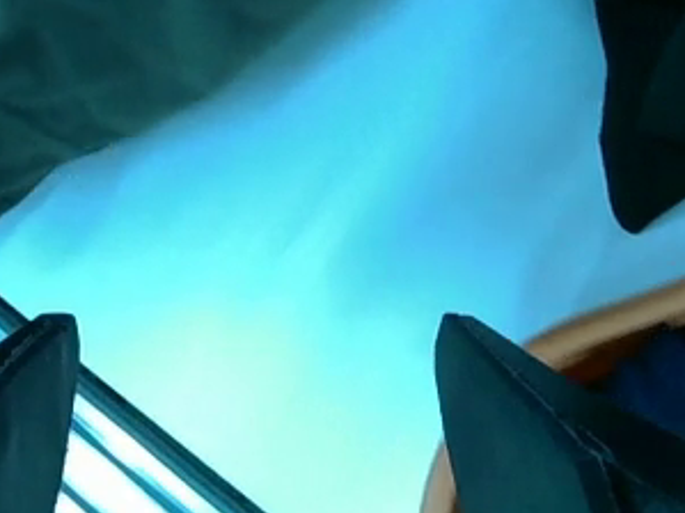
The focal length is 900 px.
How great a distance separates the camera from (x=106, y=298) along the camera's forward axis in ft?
1.542

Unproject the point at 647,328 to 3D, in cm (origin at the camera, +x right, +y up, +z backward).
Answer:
(9.0, -2.1, -27.8)

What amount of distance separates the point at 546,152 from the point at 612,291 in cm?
7.1

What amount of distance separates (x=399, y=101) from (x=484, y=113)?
0.042m

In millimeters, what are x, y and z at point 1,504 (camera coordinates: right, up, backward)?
(-42, -31, -108)

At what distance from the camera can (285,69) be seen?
1.510 feet

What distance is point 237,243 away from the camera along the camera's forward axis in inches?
18.02

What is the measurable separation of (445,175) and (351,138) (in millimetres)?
50

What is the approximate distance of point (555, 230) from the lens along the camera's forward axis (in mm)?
426

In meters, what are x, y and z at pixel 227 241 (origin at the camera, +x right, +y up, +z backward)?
(-0.059, 0.008, -0.459)

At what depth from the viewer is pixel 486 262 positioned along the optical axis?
0.431m

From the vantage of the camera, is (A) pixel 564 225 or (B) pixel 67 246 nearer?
(A) pixel 564 225

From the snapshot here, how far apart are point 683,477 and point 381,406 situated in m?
0.355

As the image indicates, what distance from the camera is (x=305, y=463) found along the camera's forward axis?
17.36 inches

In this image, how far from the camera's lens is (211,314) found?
457mm

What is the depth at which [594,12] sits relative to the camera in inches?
16.95

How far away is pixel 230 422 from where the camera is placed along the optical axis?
45.0 cm

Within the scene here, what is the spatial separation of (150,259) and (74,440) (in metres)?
0.103

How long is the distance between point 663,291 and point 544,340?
3.6cm
